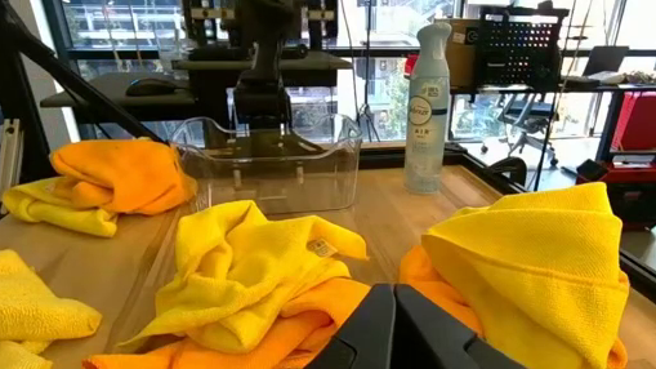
Q: Check: the cloth near (x=1, y=309) lies to the left of the end effector? Write 1 for yes and 0 for no.
A: 1
Q: how much do we shift the wrist sideways to center the fingers on the fuzzy yellow towel near (x=253, y=261)
Roughly is fine.
A: left 10 centimeters
Q: How far is the cloth near (x=1, y=309) displaced vertically from the end effector's aim, in the end effector frame? Roughly is fine.
A: down 11 centimeters
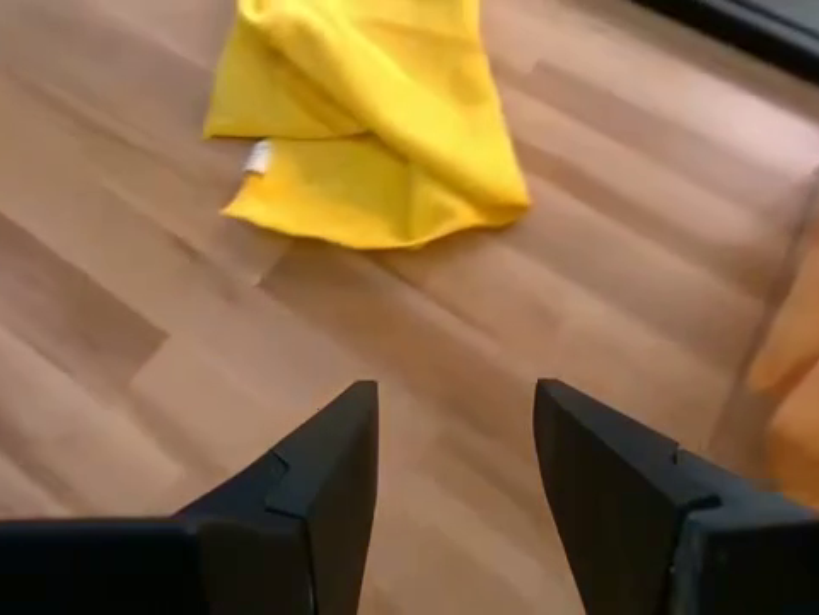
Q: Check: the yellow towel near (x=354, y=77) lies to the left of the end effector? Write 1 for yes and 0 for no.
A: 1
Q: How far is the yellow towel near (x=354, y=77) displaced vertically from the end effector's aim, in the end effector frame? Roughly is fine.
A: up 7 centimeters
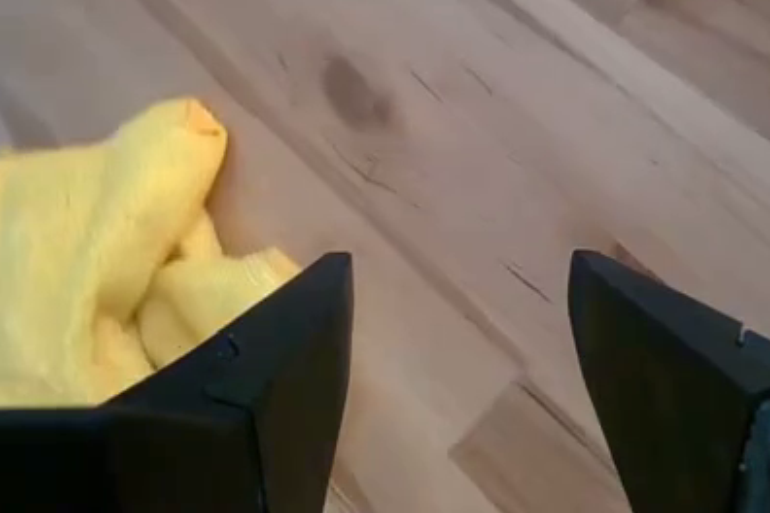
Q: Check: the yellow towel near (x=84, y=278) lies to the left of the end effector? Write 1 for yes and 0 for no.
A: 1
Q: How far is the yellow towel near (x=84, y=278) displaced vertically from the end effector's aim, in the end effector frame? Roughly is fine.
A: down 5 centimeters
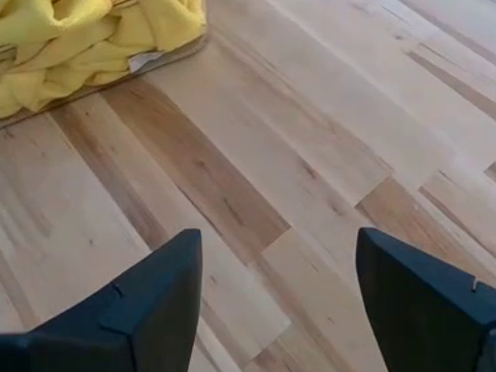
Q: Check: the cloth near (x=43, y=37) lies to the left of the end effector? Write 1 for yes and 0 for no.
A: 1
Q: How far is the cloth near (x=43, y=37) displaced vertically from the end effector's aim, in the end effector frame? Roughly is fine.
A: up 4 centimeters
